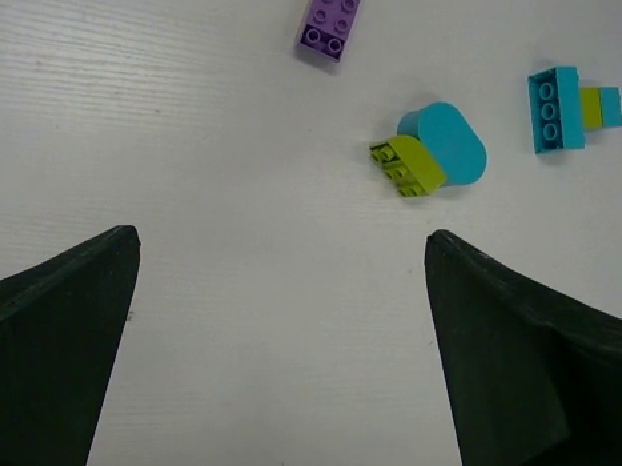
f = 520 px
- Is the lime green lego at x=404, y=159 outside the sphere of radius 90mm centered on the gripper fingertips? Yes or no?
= Yes
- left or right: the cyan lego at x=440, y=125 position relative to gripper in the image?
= right
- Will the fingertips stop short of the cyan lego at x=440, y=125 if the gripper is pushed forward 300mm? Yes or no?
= No
